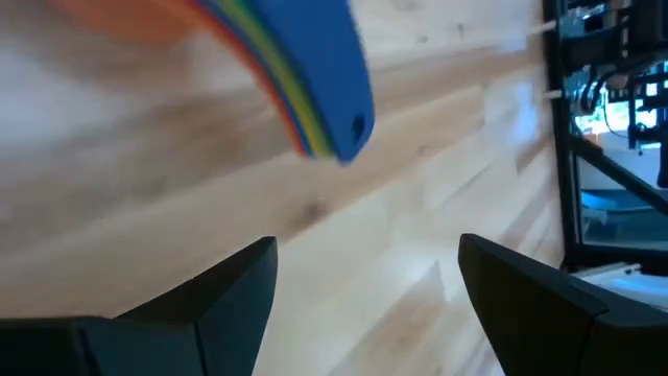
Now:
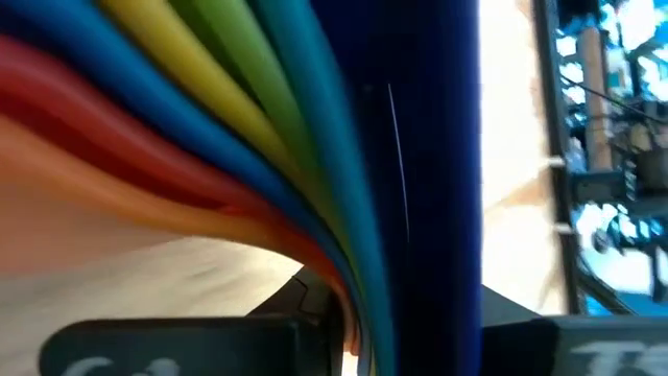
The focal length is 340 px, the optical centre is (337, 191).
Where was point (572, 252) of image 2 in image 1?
[564, 119]
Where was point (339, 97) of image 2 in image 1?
out of view
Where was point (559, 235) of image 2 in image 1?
[551, 102]
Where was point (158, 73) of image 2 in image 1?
out of view
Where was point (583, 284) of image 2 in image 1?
[575, 148]
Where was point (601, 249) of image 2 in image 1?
[588, 107]
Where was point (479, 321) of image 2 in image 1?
on the gripper
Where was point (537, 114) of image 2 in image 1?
out of view
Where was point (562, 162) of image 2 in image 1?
[558, 22]
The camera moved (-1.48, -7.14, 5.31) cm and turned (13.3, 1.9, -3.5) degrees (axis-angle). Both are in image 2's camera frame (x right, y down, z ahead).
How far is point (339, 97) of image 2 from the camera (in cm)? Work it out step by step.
Same point in image 1: out of view, so can't triangulate
Depth by eye ≈ 6.4 cm
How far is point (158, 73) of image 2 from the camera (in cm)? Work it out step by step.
Same point in image 1: out of view, so can't triangulate
Depth by eye ≈ 6.9 cm
